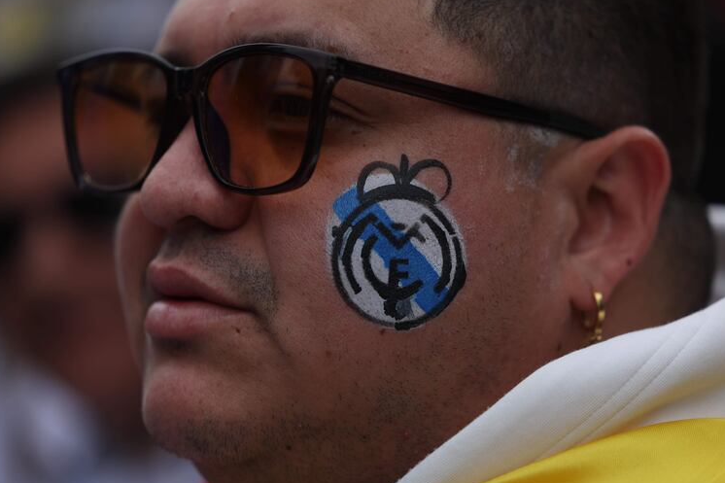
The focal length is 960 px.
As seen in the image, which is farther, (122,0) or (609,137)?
(122,0)

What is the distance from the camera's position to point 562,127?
2268 mm

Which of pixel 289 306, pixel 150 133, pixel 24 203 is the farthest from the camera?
pixel 24 203

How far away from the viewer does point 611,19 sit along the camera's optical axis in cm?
245

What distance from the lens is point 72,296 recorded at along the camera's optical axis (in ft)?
14.0

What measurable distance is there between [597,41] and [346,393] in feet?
3.58

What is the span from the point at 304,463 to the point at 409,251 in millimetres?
516

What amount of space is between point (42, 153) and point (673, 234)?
111 inches

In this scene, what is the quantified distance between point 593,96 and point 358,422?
981 mm

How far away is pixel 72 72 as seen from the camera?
105 inches

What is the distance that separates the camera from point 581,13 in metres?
2.39

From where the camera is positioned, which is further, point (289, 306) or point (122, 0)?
point (122, 0)

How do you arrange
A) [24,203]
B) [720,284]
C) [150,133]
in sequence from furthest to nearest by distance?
[24,203] > [720,284] > [150,133]

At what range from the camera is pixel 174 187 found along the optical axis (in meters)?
2.16

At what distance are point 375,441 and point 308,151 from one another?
65cm

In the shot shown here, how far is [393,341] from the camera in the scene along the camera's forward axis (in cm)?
205

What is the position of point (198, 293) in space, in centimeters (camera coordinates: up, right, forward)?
(-12, -37, 216)

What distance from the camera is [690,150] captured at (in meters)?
2.71

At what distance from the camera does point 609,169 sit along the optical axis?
234cm

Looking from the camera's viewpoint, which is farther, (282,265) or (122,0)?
(122,0)

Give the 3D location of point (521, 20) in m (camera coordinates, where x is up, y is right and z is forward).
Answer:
(0.53, 0.38, 2.29)

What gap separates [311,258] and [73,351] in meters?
2.65

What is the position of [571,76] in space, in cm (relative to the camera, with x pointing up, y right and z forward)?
(40, 51, 234)
